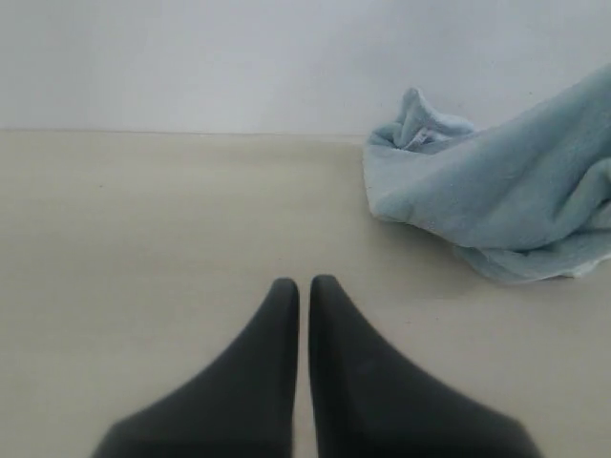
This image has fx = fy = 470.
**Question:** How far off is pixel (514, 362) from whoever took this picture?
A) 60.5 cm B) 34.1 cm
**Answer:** B

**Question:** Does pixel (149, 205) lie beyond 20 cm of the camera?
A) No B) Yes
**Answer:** B

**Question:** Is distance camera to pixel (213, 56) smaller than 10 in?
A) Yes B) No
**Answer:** B

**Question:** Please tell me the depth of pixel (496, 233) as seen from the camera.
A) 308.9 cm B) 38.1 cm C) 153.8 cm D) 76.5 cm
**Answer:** B

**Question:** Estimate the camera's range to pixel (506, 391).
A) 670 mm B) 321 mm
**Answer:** B

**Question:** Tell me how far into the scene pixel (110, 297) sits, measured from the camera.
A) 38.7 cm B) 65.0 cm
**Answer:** A

